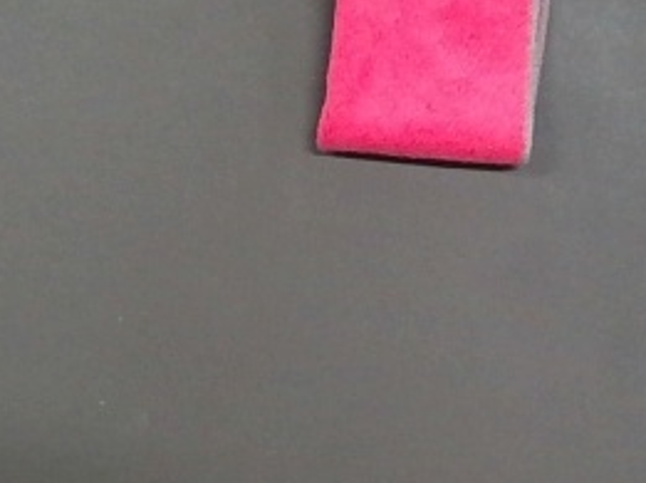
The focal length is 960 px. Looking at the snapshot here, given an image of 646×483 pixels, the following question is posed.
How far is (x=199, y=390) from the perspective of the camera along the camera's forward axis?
1.902 feet

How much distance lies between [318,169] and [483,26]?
0.406 ft

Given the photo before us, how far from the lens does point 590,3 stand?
1.842 ft

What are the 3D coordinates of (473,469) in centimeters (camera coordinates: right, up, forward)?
(9.2, -13.9, 57.4)

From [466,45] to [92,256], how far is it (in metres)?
0.250

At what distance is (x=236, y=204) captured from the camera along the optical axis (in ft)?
1.885

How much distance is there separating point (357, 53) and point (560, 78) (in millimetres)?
120

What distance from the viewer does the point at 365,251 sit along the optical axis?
57.2 cm

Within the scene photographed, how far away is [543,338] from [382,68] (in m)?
0.184

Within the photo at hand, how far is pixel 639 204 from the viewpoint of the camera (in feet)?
1.852

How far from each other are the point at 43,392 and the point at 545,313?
0.309 metres

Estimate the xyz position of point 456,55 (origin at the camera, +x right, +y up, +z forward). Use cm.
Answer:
(7.5, 10.3, 54.9)

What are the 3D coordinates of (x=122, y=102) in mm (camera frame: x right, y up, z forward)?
(-117, 80, 575)

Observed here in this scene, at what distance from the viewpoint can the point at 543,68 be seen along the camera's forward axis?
0.564m

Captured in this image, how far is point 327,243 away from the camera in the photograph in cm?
57.3

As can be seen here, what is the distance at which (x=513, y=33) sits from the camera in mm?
549

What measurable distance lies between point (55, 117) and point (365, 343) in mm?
226

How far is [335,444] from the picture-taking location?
0.577 metres
